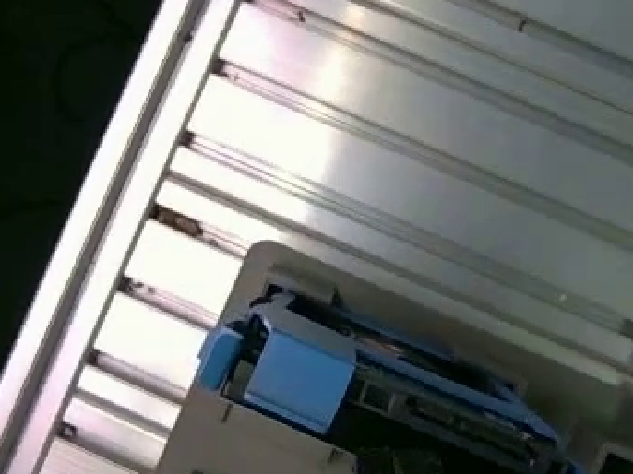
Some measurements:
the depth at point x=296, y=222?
0.369 m
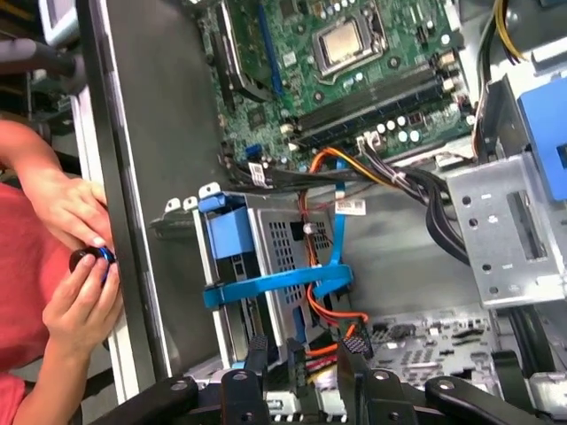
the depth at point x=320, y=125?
0.340 m
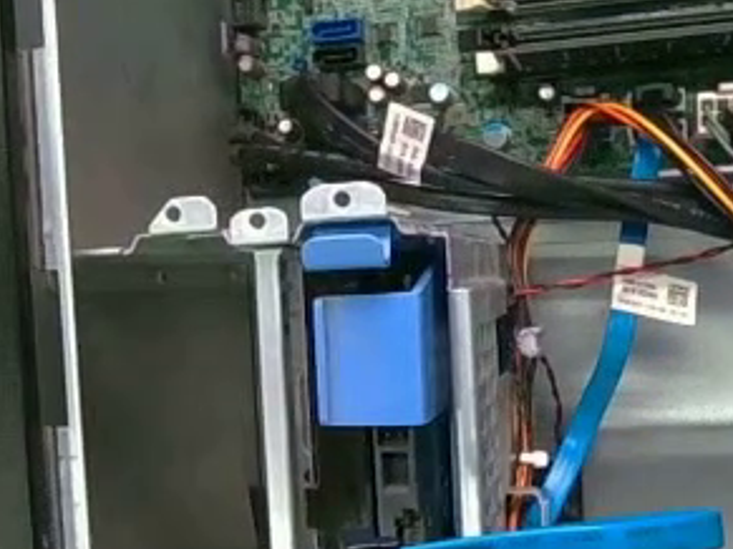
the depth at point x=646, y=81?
0.315 m
